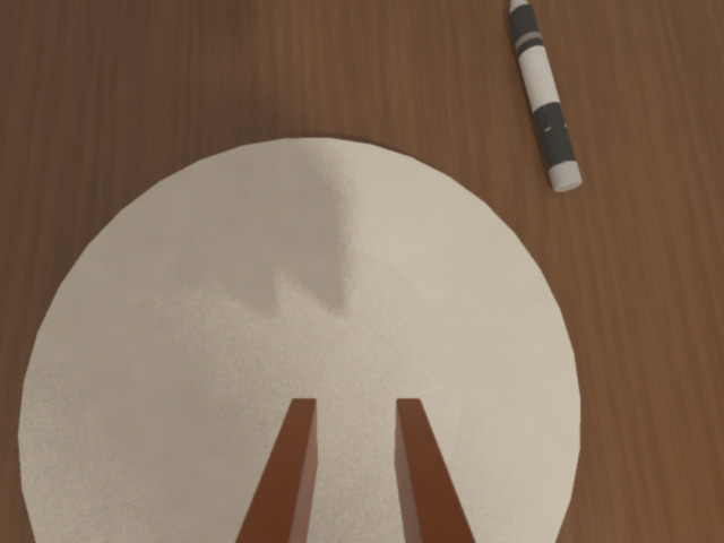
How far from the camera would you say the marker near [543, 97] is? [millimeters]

Its depth is about 218mm.

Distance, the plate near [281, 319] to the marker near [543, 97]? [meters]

Somewhere around 0.183m.

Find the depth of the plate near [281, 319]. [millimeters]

The camera is 194mm from the plate near [281, 319].

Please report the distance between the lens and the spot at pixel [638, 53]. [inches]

Roughly 9.6in.

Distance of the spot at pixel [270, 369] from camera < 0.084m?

no

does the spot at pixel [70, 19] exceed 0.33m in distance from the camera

no

